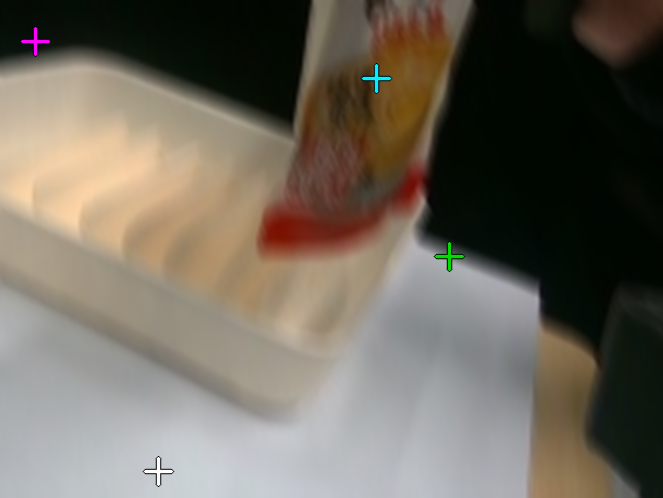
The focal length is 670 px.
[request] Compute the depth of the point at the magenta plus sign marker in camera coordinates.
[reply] 1216 mm
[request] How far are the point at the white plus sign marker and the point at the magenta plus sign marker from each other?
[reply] 1182 mm
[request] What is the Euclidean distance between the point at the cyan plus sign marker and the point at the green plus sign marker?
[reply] 330 mm
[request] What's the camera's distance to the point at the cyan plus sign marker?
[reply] 261 mm
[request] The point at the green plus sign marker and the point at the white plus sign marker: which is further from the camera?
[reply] The point at the green plus sign marker
